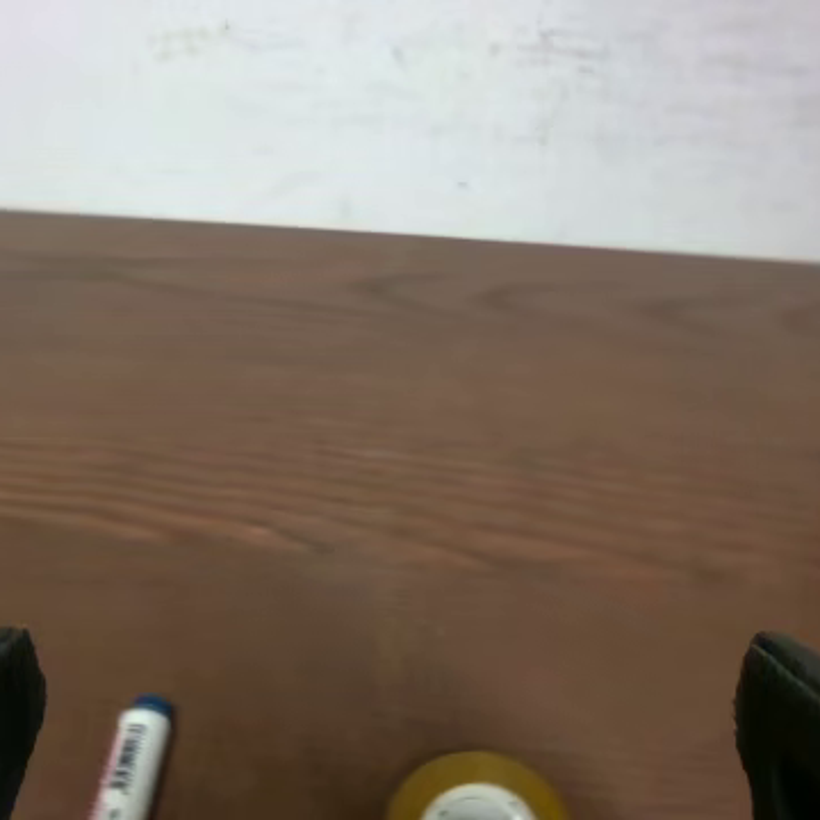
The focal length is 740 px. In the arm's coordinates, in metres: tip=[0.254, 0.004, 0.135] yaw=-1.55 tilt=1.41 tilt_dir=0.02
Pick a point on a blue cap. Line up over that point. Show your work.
Blue cap: pixel (146, 702)
Spot straight below the gripper: below the image
Error right in the image ≈ -0.068 m
Error up in the image ≈ 0.082 m
Image right, in the arm's axes = (cos(yaw), sin(yaw)) = (cos(-1.55), sin(-1.55)) = (0.021, -1.000)
Image up, in the arm's axes = (-sin(yaw), cos(yaw)) = (1.000, 0.021)
Move = error right × image right + error up × image up = -0.068 × (0.021, -1.000) + 0.082 × (1.000, 0.021) = (0.081, 0.070) m
New position = tip + move = (0.254, 0.004) + (0.081, 0.070) = (0.335, 0.074) m
Length of the move = √(0.081² + 0.070²) = 0.107 m
Lined up already (within 0.02 m)? 0.107 ≥ 0.02, so no
